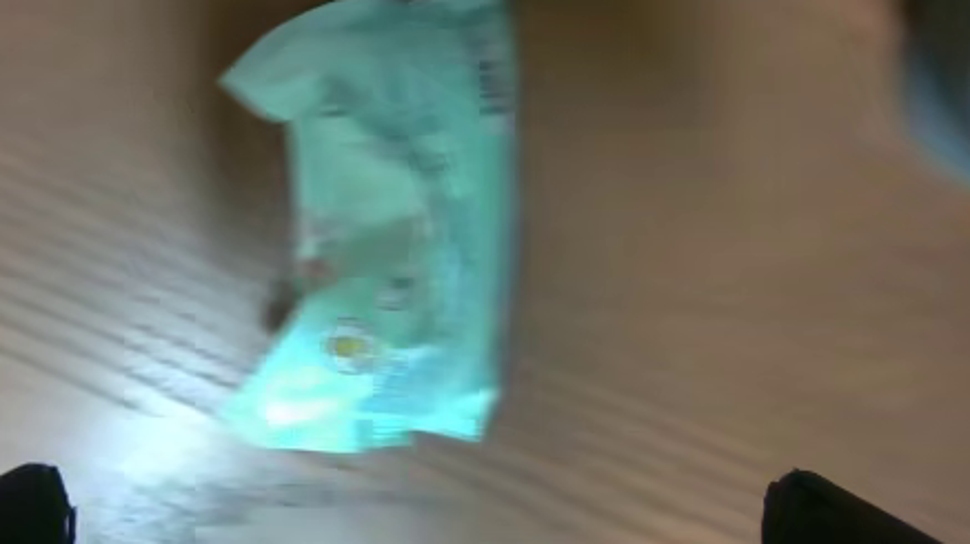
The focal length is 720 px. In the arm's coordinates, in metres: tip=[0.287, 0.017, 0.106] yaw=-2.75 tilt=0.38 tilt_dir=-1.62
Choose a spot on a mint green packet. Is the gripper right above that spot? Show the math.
Mint green packet: at (380, 74)
Where the gripper would land: (356, 361)
Offset right in the image ≈ 0.006 m
Offset up in the image ≈ 0.066 m
Image right, in the arm's axes = (cos(yaw), sin(yaw)) = (cos(-2.75), sin(-2.75)) = (-0.924, -0.382)
Image up, in the arm's axes = (-sin(yaw), cos(yaw)) = (0.382, -0.924)
Move = offset right × image right + offset up × image up = 0.006 × (-0.924, -0.382) + 0.066 × (0.382, -0.924) = (0.020, -0.063) m
Goal = tip + move = (0.287, 0.017) + (0.020, -0.063) = (0.307, -0.046) m
Distance to move = √(0.020² + (-0.063)²) = 0.066 m
Lined up (within 0.02 m)? 0.066 ≥ 0.02, so no
